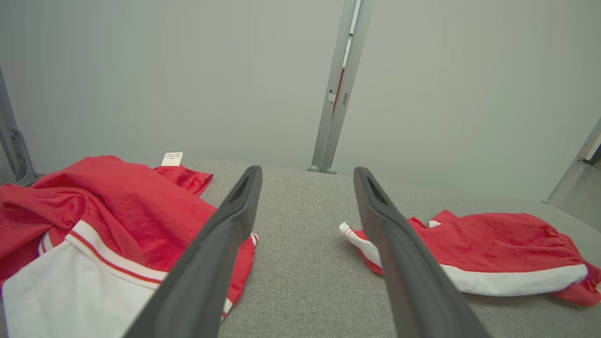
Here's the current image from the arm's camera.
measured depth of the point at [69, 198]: 8.3 inches
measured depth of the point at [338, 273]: 10.1 inches
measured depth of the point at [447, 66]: 27.3 inches
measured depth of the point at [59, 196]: 8.2 inches
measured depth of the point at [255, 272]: 9.5 inches
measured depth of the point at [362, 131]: 30.3 inches
